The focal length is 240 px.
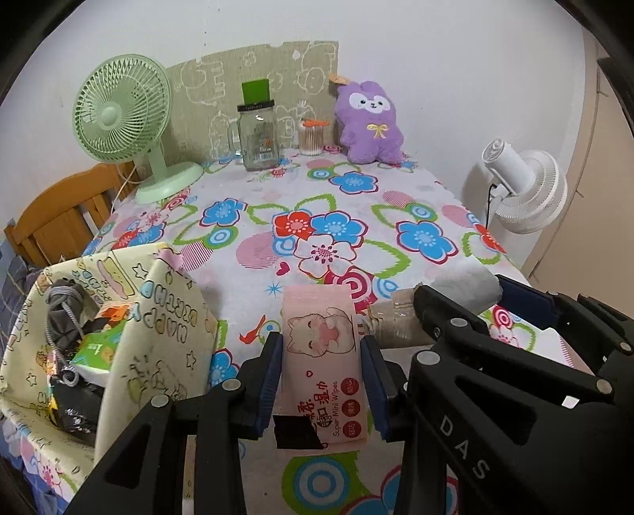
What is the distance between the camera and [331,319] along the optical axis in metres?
0.127

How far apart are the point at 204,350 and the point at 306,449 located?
0.113 m

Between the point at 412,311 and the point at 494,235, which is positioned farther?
the point at 494,235

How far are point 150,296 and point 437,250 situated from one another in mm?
285

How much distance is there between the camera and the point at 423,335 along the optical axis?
0.123 meters

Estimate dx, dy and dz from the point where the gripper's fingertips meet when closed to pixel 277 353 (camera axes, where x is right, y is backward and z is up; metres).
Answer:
(-0.019, 0.024, 0.000)

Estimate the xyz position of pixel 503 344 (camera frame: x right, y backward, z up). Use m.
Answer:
(0.061, -0.061, -0.022)

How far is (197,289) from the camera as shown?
0.166m

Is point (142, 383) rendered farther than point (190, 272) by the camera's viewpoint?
No

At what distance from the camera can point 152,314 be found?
0.108 metres

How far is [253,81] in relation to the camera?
1.067 ft

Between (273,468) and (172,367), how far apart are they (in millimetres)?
94

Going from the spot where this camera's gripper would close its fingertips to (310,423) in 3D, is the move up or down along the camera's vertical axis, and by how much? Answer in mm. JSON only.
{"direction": "down", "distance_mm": 32}

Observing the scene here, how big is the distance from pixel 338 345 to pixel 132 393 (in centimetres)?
10.6

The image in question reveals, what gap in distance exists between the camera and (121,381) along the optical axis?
0.074 meters

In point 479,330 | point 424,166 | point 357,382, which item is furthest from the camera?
point 424,166

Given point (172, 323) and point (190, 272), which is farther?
point (190, 272)

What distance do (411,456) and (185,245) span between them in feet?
1.078

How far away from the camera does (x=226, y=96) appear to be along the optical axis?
42.5 centimetres

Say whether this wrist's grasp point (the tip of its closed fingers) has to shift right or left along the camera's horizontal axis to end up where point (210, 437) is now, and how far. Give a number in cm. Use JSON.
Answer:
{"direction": "left", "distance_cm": 2.9}

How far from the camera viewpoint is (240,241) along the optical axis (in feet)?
0.945

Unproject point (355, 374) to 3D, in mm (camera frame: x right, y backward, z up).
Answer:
(17, -110, -47)

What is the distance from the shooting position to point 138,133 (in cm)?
27.3

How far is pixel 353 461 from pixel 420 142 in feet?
2.347

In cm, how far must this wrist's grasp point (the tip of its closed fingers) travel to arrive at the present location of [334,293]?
2.8

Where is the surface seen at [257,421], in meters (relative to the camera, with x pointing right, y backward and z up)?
(-0.019, -0.064, -0.044)

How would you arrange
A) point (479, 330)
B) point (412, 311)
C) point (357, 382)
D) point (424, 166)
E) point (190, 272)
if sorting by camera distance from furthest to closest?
point (424, 166) → point (190, 272) → point (412, 311) → point (357, 382) → point (479, 330)
